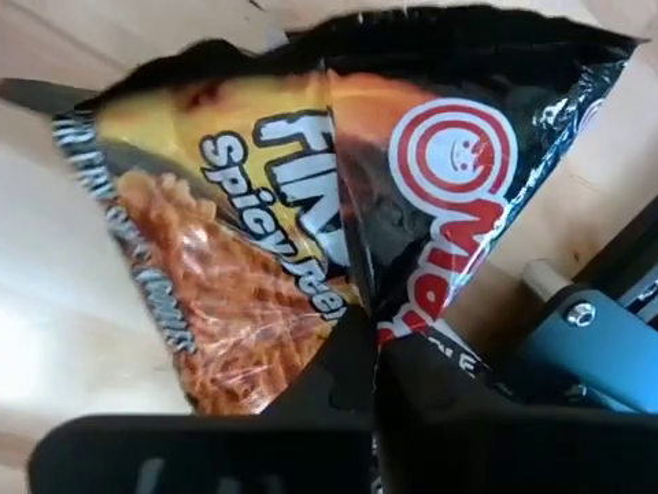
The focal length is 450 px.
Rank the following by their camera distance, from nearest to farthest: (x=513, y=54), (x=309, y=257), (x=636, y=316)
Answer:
(x=513, y=54), (x=309, y=257), (x=636, y=316)

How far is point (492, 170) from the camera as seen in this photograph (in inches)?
3.19

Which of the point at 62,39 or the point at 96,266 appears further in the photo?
the point at 96,266

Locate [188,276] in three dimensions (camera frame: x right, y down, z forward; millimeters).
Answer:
(-37, 8, 114)

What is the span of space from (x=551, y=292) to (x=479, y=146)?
4.09 inches

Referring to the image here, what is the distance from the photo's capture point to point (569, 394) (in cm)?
17.0

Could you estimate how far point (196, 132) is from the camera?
3.73 inches

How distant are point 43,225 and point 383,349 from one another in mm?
106

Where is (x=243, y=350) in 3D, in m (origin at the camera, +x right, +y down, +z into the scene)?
(-0.023, 0.028, 0.120)

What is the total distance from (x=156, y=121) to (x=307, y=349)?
66 mm

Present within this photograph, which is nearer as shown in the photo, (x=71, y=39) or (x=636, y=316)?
(x=71, y=39)

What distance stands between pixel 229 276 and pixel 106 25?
0.068 meters

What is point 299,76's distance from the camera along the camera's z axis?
0.278ft

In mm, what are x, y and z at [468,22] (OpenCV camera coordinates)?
(25, -40, 78)

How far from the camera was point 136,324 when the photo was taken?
0.489ft

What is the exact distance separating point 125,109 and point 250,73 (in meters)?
0.032

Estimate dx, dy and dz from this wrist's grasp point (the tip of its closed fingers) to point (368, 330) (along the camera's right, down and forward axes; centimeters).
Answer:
(-0.1, -0.3, -2.1)

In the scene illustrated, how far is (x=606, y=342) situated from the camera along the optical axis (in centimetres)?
15.8

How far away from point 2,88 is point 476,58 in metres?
0.111

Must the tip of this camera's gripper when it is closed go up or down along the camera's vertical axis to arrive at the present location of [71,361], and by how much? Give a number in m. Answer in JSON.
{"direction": "down", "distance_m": 0.021}

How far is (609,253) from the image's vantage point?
164 millimetres

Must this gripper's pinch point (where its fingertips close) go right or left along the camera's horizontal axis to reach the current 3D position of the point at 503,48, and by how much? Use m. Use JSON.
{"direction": "right", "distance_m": 0.022}

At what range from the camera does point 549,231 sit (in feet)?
0.521

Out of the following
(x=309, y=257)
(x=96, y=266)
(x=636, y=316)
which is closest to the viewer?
(x=309, y=257)

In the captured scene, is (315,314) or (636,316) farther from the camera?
(636,316)

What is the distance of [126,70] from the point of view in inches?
4.33

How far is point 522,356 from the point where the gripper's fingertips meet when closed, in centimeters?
8.2
